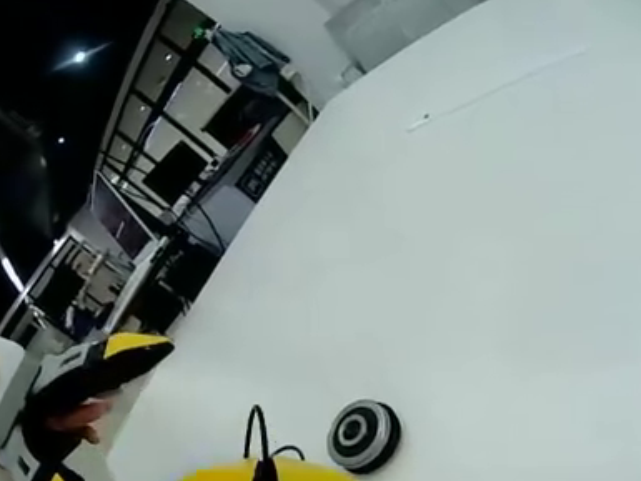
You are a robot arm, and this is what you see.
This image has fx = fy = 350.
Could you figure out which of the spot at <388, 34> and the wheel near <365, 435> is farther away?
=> The spot at <388, 34>.
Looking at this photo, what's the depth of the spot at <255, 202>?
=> 88.6 inches.
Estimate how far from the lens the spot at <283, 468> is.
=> 3.3 inches.
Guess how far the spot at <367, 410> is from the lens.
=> 7.2 inches.
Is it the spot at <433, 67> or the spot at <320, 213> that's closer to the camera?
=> The spot at <320, 213>.
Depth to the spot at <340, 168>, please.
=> 22.4 inches.
